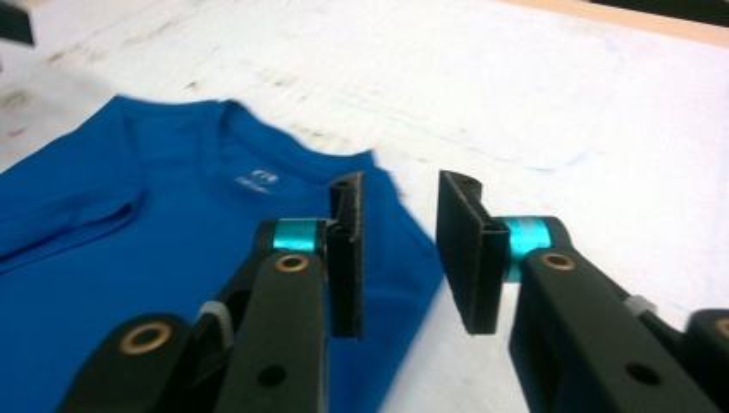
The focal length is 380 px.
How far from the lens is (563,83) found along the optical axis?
0.279 meters

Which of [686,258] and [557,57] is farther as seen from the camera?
[557,57]

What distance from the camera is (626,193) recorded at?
213mm

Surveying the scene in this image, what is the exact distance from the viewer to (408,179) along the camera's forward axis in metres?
0.231

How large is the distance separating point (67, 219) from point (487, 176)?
10.03 inches

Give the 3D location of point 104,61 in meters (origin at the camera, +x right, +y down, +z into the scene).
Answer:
(-0.246, -0.137, 0.351)

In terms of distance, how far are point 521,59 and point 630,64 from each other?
80mm

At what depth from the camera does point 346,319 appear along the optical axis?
0.084m

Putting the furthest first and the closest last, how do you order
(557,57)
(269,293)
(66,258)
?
(557,57) → (66,258) → (269,293)

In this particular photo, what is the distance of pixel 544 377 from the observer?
0.065 m

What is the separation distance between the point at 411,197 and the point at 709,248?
15.3 centimetres

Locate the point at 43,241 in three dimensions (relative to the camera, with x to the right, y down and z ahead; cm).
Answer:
(-18.9, 2.1, 21.9)

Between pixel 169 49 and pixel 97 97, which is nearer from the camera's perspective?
pixel 97 97

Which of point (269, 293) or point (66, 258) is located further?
point (66, 258)

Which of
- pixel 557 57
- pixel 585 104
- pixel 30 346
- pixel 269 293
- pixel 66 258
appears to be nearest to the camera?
pixel 269 293

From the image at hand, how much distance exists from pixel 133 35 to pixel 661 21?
49.7cm

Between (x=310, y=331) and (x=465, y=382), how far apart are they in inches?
5.10

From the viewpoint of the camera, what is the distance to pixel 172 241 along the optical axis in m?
0.213

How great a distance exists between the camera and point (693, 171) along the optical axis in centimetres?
21.9

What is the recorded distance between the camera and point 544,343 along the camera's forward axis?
6.5cm

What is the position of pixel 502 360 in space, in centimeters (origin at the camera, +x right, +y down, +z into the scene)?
(6.1, 6.8, 16.4)

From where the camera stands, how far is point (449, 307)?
0.180 metres

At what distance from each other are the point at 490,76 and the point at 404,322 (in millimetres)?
213
